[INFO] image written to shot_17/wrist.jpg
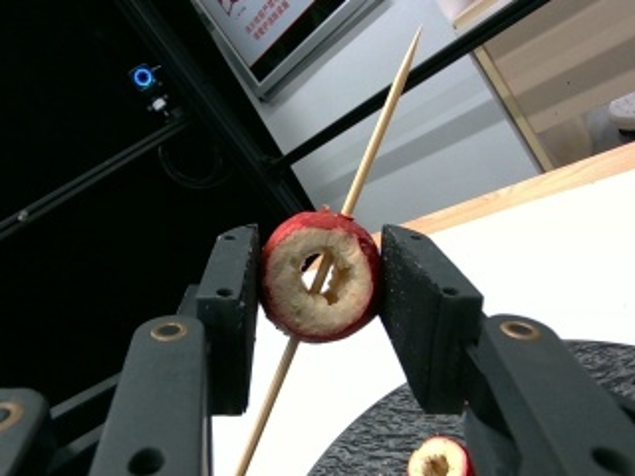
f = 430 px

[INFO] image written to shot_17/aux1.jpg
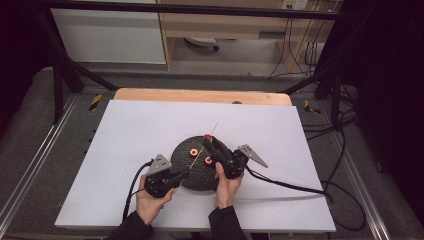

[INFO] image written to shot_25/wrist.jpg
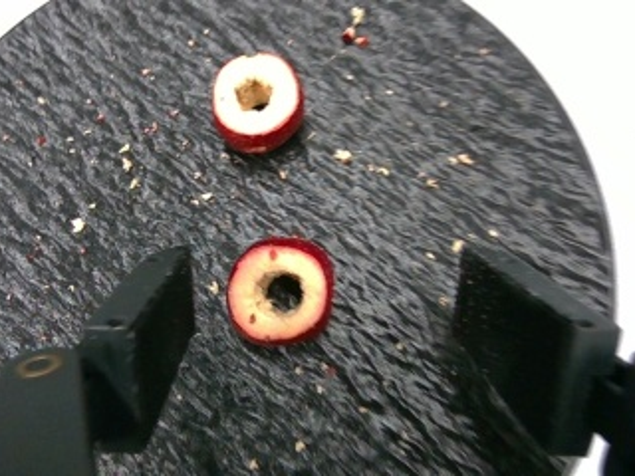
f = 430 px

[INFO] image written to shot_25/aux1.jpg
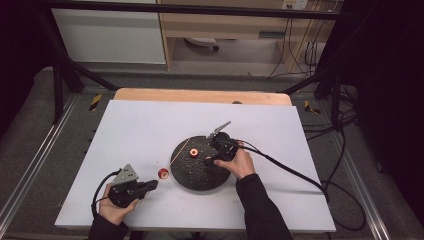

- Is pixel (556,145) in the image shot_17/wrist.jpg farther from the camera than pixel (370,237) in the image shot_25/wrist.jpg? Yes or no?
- yes
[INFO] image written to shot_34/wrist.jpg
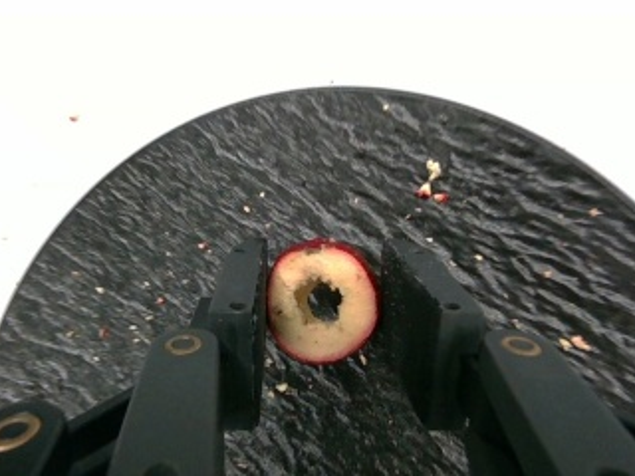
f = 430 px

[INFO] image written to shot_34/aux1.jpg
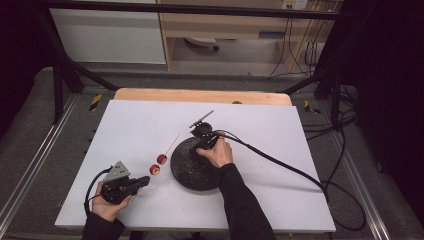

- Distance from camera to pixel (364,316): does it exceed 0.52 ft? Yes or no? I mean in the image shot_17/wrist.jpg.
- no
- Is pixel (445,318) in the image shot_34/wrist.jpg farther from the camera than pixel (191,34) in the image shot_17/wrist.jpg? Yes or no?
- no
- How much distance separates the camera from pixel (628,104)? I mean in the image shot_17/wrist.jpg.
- about 5 ft
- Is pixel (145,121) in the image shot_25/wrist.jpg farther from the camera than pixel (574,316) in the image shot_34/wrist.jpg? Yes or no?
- yes
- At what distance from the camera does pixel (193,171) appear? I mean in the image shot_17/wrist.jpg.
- about 5 ft
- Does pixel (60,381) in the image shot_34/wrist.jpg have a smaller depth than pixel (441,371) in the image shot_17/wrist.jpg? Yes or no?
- no
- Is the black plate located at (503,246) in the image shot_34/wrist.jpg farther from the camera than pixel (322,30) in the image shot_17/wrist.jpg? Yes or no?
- no
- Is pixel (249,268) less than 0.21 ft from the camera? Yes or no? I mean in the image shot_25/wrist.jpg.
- no
